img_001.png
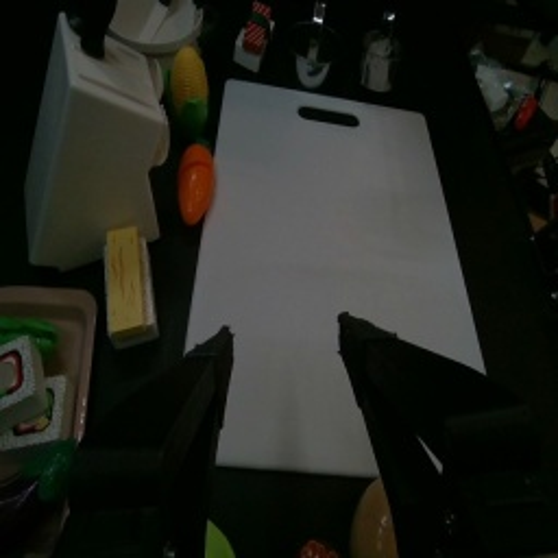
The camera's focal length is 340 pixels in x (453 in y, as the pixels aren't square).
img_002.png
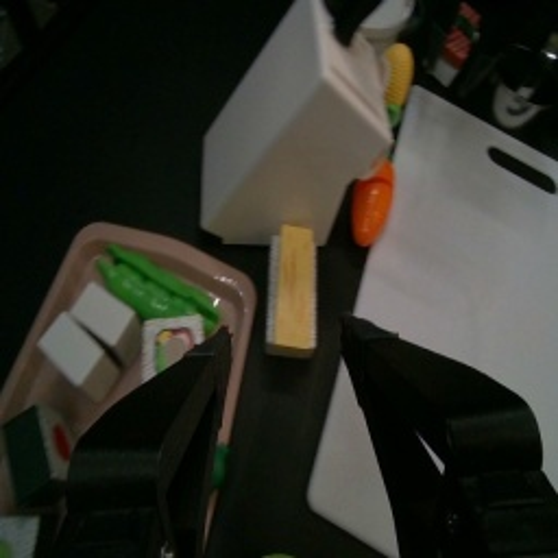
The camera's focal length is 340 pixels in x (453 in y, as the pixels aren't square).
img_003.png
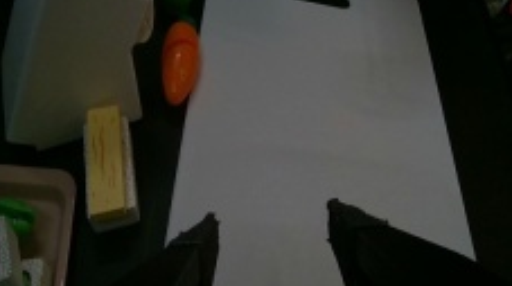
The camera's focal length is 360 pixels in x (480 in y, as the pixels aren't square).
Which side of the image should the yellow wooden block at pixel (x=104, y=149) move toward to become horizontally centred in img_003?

right

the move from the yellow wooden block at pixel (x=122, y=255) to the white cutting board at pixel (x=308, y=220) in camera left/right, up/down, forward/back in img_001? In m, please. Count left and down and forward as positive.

-0.165, -0.033, 0.084

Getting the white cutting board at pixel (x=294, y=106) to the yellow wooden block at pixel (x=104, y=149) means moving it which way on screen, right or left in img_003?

left

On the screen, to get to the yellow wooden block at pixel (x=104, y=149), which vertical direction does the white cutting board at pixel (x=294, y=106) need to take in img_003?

down

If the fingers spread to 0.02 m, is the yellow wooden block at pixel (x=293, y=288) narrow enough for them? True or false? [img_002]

false

